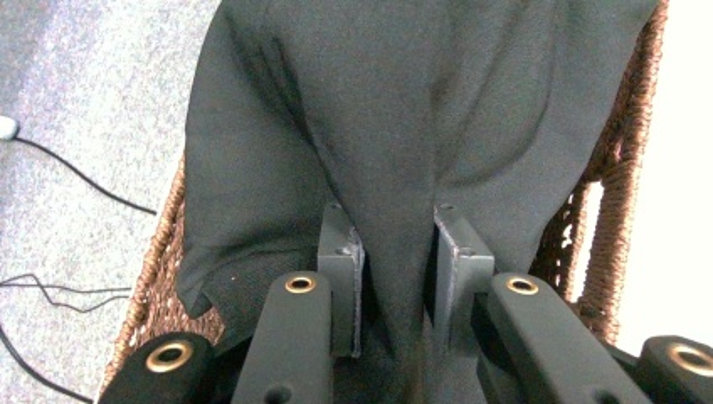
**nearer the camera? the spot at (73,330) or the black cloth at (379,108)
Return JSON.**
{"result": "black cloth at (379,108)"}

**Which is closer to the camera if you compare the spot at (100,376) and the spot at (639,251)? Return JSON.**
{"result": "spot at (639,251)"}

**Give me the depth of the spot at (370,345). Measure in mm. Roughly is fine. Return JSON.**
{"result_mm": 89}

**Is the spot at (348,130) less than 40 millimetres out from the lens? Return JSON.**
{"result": false}

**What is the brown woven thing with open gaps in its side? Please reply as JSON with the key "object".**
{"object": "wicker basket"}

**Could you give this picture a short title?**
Gripper Holding Dark Fabric

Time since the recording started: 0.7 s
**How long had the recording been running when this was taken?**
The recording had been running for 0.7 s.

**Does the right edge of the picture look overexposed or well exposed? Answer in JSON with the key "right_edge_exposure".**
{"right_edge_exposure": "overexposed"}

